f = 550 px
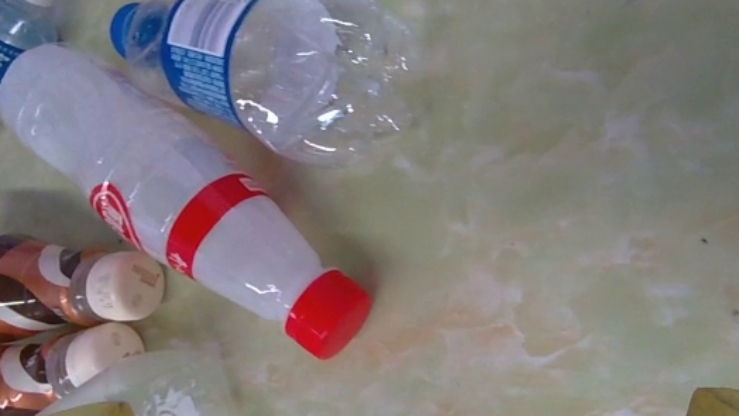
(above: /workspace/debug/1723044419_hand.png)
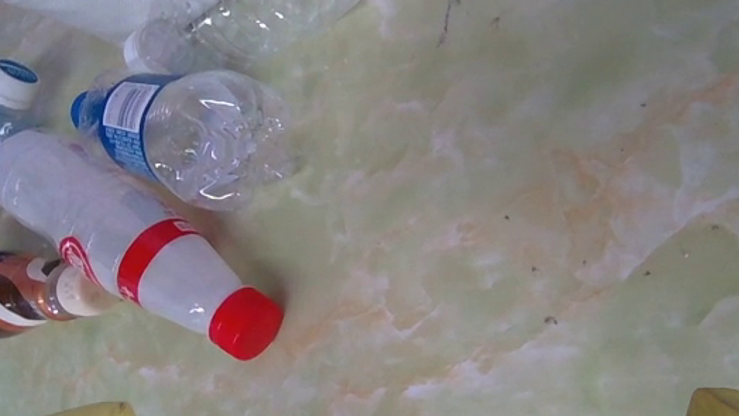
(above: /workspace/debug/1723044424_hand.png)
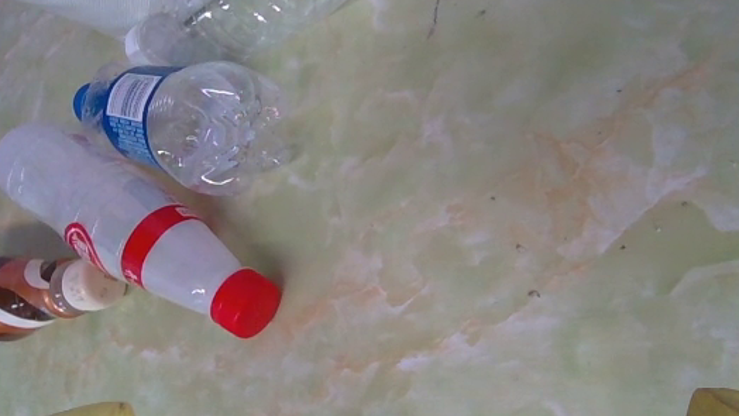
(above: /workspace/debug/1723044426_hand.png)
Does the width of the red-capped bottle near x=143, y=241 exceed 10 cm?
No.

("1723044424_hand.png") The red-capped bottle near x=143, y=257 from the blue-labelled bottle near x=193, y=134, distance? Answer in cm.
7

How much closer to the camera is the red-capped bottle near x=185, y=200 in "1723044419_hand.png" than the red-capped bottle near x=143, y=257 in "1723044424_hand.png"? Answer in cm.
5

